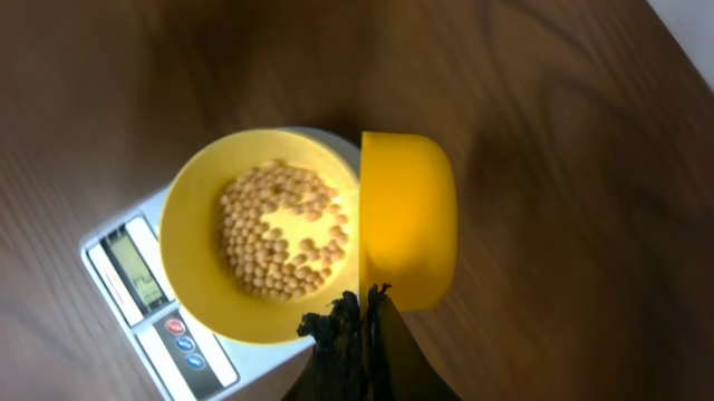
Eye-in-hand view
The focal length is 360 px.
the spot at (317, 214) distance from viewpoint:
23 centimetres
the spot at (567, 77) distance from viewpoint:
29 centimetres
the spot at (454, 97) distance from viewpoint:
29 centimetres
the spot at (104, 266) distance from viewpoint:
26 centimetres
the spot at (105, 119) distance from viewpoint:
28 centimetres
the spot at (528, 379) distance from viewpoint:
28 centimetres
